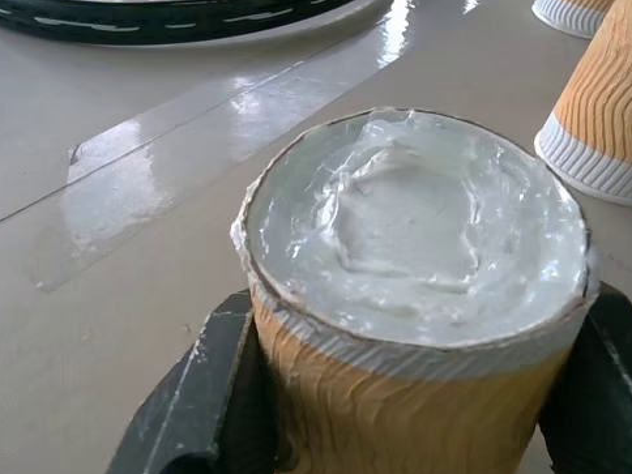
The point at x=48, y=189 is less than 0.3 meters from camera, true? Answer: yes
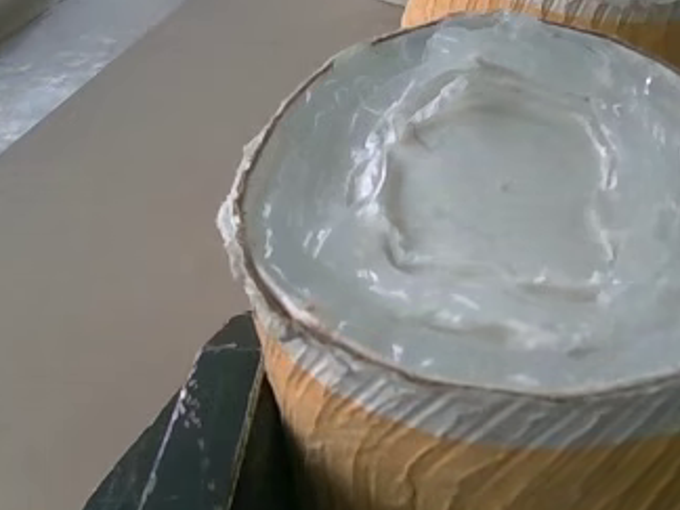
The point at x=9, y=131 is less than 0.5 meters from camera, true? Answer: yes
